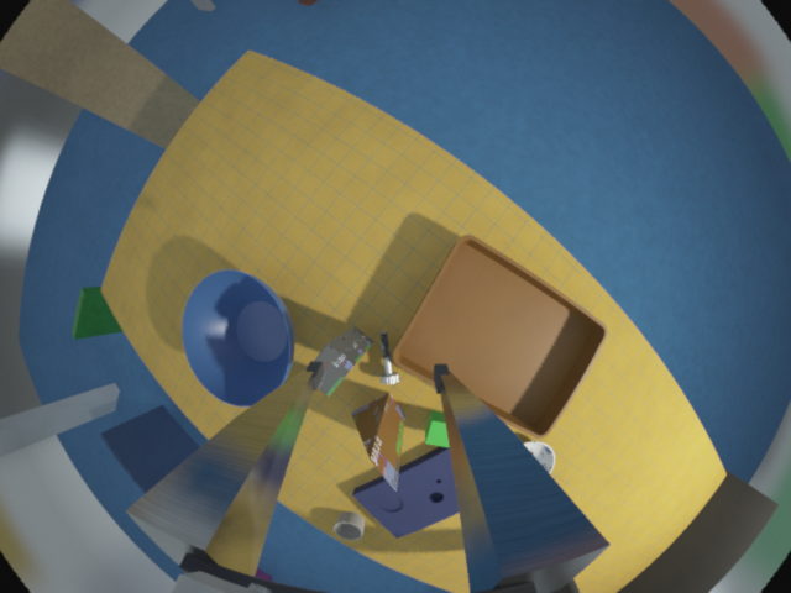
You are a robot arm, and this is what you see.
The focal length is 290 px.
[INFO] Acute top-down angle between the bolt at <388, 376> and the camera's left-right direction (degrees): 83 degrees
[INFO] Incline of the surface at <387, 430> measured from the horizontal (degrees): 90 degrees
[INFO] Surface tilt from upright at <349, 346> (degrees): 0 degrees
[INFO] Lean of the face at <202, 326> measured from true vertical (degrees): 24 degrees
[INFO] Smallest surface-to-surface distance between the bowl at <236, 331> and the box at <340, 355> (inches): 1.2 inches
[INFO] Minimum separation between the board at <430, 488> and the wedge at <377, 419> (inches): 2.7 inches
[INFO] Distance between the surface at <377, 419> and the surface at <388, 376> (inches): 2.6 inches
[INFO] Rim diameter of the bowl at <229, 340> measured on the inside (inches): 6.4 inches
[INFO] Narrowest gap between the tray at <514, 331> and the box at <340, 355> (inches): 1.1 inches
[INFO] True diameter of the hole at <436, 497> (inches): 0.9 inches
